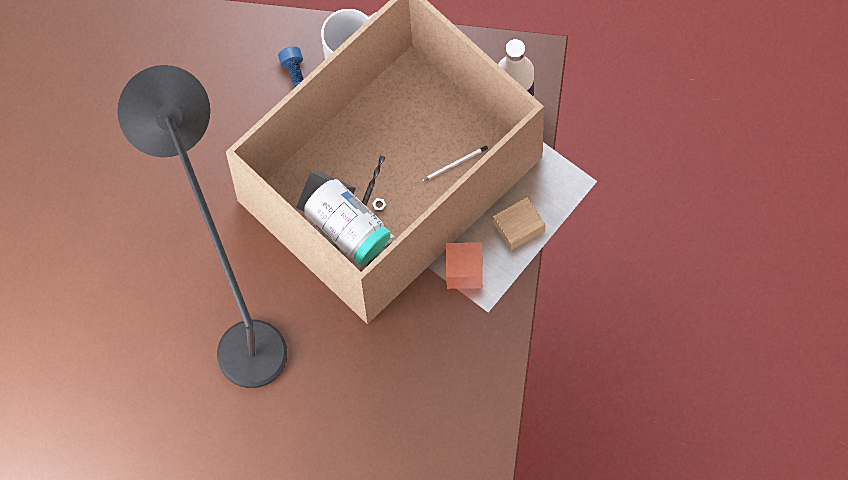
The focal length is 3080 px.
### Quick one: depth of the pencil at column 456, row 163? (in metres) Just the number.
4.99

### What's the distance from my viewpoint to the spot at column 401, row 252? (in metres) Just the number.
4.77

### How much distance separates the camera from the bolt at column 292, row 63? (in metres) Just the number.
5.04

### What's the spatial distance between the jar at column 347, row 221 and the bolt at column 292, row 63? (in metres) Just the number.
0.41

### Nearer to camera: the spot at column 553, row 259, or the block at column 519, row 223?
block at column 519, row 223

